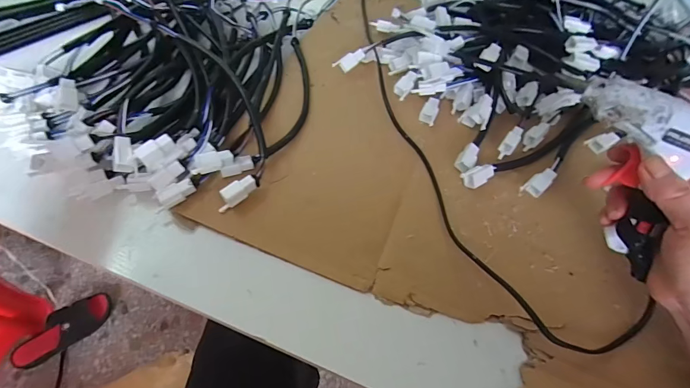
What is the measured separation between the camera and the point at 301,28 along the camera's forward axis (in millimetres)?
488

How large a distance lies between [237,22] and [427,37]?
9.56 inches

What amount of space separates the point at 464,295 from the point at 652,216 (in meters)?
0.14

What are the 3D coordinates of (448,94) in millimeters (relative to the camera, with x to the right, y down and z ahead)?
(122, -118, 429)

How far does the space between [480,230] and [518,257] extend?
3.9 cm

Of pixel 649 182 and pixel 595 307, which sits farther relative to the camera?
pixel 595 307

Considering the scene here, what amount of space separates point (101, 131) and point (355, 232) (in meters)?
0.25

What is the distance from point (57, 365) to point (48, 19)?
2.940 feet

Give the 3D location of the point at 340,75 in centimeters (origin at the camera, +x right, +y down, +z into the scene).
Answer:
(-0.5, -14.4, 44.1)

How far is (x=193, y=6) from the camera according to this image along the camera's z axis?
0.45 metres

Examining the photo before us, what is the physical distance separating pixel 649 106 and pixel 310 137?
0.28 m

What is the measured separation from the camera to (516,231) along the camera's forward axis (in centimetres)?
33.4

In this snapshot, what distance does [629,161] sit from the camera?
0.27 metres

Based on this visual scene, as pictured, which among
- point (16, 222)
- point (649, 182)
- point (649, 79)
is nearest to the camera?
point (649, 182)

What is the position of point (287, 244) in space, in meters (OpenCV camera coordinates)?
(-0.049, 0.043, 0.312)

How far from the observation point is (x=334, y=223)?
12.87 inches

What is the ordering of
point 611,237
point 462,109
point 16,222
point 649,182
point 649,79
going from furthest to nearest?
point 649,79, point 462,109, point 16,222, point 611,237, point 649,182

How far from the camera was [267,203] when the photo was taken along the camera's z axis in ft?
1.08

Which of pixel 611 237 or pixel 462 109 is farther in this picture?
pixel 462 109

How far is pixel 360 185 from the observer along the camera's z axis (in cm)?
35.2

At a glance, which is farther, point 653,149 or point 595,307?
point 595,307

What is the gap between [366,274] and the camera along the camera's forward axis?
30.5 centimetres

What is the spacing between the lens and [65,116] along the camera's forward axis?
14.07 inches
